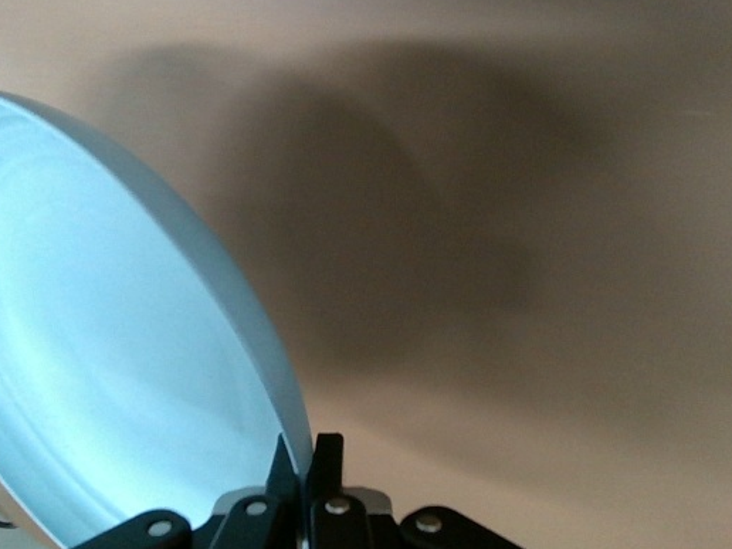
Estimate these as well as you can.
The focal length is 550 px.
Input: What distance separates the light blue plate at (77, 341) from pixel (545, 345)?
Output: about 174 millimeters
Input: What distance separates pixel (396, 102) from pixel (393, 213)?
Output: about 44 millimeters
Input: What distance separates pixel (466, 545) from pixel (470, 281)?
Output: about 124 millimeters
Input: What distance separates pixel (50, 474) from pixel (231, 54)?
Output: about 180 millimeters
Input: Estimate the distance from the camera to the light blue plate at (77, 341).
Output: about 196 millimeters
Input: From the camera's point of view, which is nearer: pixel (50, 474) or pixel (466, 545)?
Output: pixel (466, 545)
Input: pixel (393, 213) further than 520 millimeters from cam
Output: no
